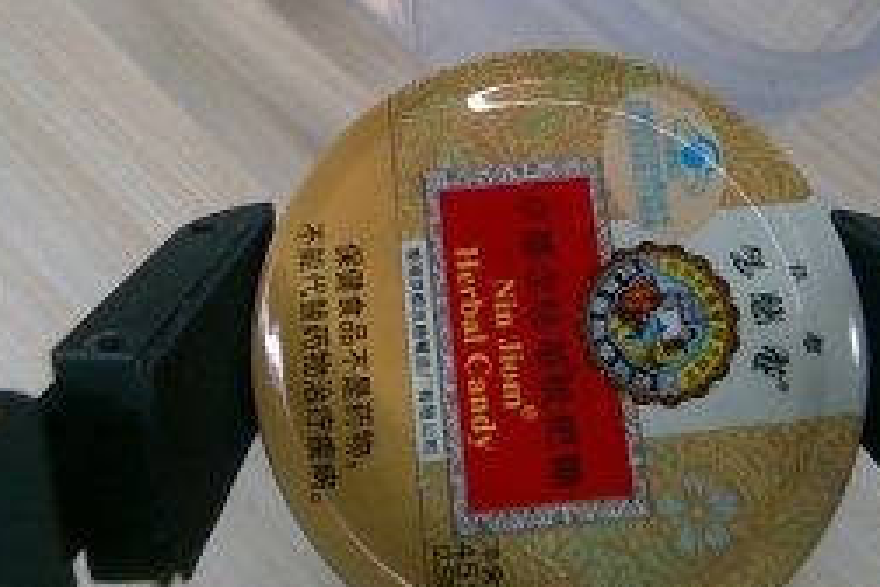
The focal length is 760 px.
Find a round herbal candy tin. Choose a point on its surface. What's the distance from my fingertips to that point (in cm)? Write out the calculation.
Where the fingertips would meet: at (530, 236), depth ≈ 11.2 cm
Round herbal candy tin: at (560, 382), depth ≈ 7.8 cm
Ahead = object depth - fingertip depth = 7.8 - 11.2 = -3.4 cm
Right of the fingertips ≈ 0.0 cm
Down from the fingertips ≈ 1.3 cm
Distance = √(ahead² + right² + down²) = √((-3.4)² + 0.0² + 1.3²) = 3.6 cm
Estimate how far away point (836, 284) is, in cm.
8.0
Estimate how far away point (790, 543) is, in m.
0.07
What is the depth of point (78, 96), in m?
0.23
